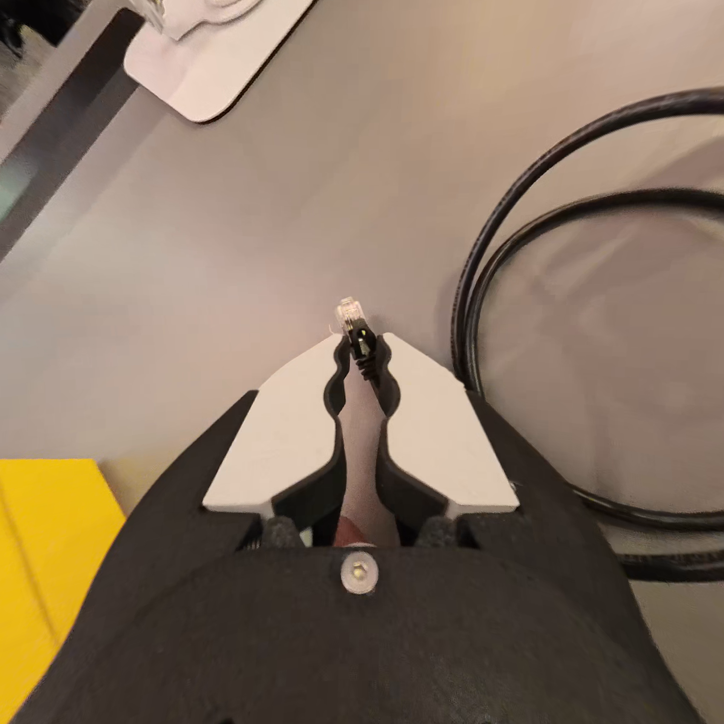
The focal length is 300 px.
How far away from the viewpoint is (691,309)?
12.2cm

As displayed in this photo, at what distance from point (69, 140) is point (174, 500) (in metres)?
0.412

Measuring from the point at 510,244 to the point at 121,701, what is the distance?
176 mm

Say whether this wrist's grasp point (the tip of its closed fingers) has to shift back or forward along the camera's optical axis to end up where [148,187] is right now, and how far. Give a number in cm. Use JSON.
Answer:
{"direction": "forward", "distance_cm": 9.9}

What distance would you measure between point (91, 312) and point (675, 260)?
0.355 metres

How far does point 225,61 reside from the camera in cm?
23.6

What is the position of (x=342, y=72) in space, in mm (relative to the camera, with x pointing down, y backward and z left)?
(-193, -203, 13)

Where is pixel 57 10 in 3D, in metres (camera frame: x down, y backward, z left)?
(-1.247, -1.077, 1.081)

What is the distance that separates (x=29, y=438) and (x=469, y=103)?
0.372 meters

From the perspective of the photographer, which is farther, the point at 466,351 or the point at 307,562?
the point at 466,351

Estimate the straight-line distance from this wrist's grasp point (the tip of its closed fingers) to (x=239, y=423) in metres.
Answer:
0.074

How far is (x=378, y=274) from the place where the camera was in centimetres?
16.7

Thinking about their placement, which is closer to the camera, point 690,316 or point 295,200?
point 690,316

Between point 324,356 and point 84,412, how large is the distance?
21.3 centimetres

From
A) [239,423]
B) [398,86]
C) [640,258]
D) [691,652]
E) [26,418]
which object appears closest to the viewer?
[239,423]

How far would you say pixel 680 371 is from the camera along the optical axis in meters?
0.119

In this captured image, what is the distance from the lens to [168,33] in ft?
0.855

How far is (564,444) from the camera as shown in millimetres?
126

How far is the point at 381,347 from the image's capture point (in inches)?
4.69

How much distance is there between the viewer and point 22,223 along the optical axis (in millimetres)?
289

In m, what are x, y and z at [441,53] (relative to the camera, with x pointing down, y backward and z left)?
(-0.184, -0.181, -0.047)

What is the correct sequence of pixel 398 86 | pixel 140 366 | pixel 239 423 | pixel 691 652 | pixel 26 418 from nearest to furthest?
pixel 239 423
pixel 691 652
pixel 398 86
pixel 140 366
pixel 26 418

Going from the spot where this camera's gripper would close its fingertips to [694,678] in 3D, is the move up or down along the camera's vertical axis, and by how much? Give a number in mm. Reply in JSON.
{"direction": "down", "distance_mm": 117}

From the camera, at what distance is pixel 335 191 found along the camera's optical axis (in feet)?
0.611

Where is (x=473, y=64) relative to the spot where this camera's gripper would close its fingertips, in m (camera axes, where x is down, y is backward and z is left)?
(-0.159, -0.030, -0.063)

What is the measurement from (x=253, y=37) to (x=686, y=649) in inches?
16.39

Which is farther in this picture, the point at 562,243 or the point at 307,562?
the point at 562,243
